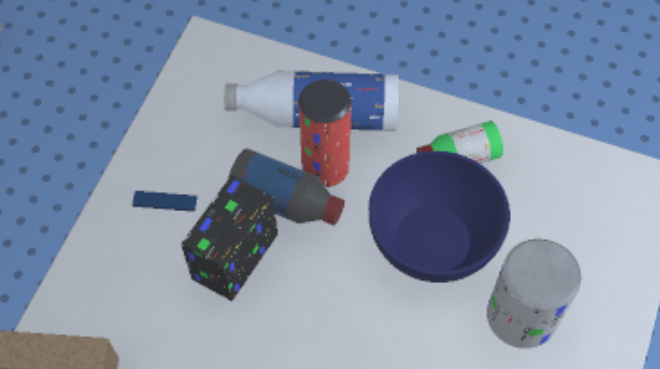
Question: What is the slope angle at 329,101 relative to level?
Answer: 0°

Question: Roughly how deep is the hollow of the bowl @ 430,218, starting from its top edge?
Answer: 0.064 m

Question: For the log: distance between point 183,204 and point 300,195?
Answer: 0.140 m

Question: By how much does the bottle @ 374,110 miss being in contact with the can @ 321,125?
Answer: 0.012 m

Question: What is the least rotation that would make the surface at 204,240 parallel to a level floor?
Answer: 0°

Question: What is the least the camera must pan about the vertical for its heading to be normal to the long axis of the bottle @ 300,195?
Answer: 25°

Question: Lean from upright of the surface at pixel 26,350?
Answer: 90°

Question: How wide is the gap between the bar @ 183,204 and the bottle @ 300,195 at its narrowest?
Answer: 0.039 m

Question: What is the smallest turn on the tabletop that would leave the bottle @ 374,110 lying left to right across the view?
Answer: 3°

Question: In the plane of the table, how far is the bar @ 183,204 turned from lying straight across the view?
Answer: 5°

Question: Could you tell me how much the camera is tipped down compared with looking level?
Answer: 59°

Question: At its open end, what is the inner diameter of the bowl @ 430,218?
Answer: 0.136 m

